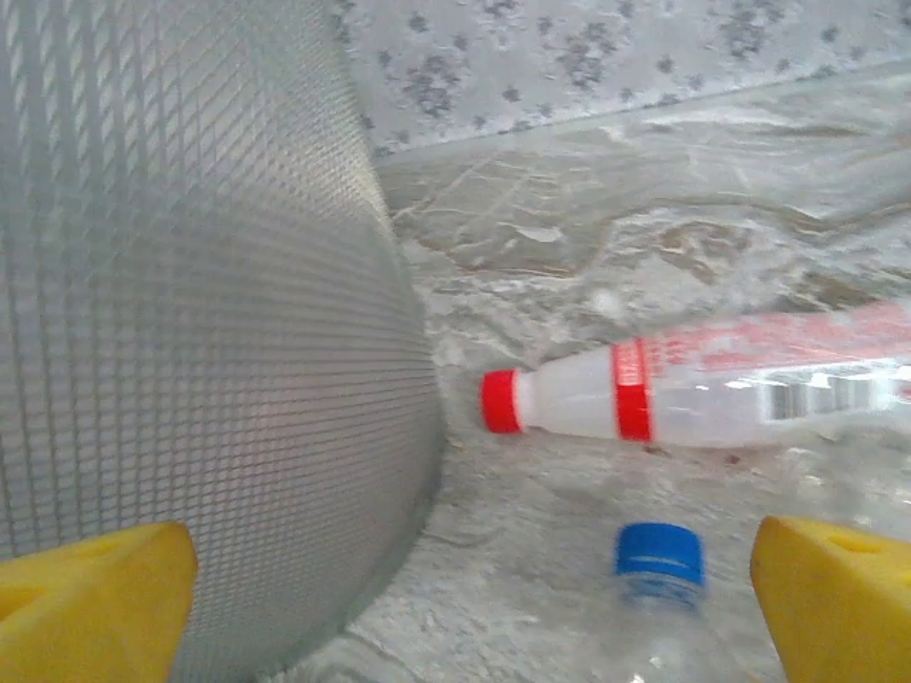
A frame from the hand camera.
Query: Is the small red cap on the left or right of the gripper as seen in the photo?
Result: right
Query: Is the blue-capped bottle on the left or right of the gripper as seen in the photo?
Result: right
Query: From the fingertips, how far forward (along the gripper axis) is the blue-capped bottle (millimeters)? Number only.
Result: 57
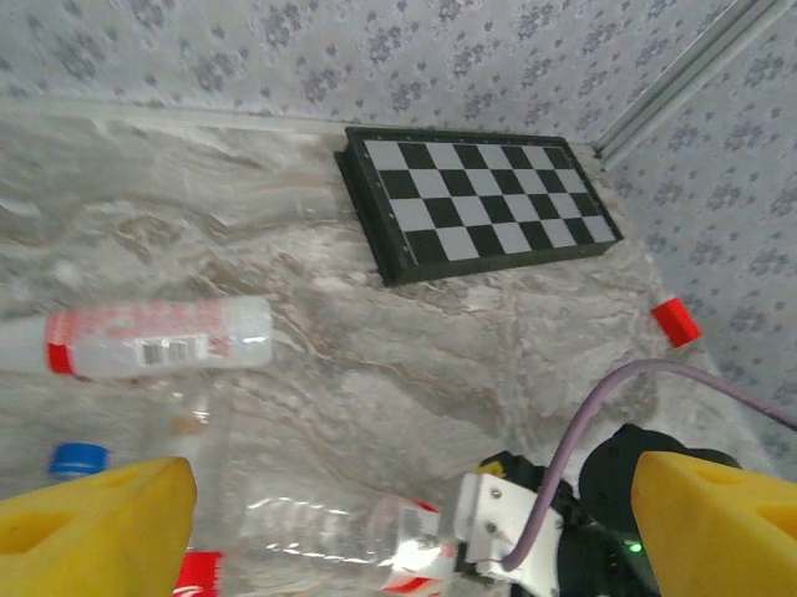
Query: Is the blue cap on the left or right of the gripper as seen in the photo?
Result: left
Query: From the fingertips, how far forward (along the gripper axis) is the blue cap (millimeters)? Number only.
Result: 153
